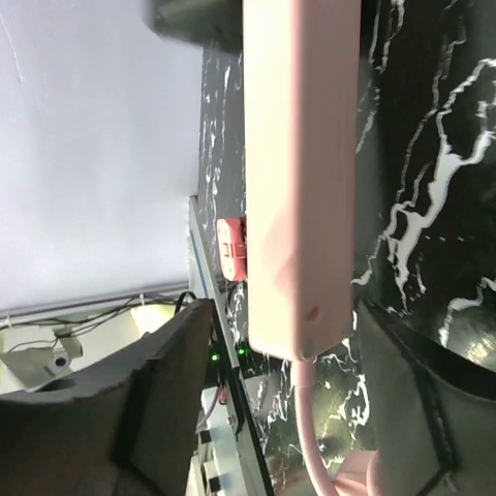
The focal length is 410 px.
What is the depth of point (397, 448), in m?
0.090
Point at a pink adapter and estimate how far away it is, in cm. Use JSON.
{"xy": [300, 41], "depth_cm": 12.9}
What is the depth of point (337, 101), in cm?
14.1
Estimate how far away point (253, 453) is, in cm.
51.0
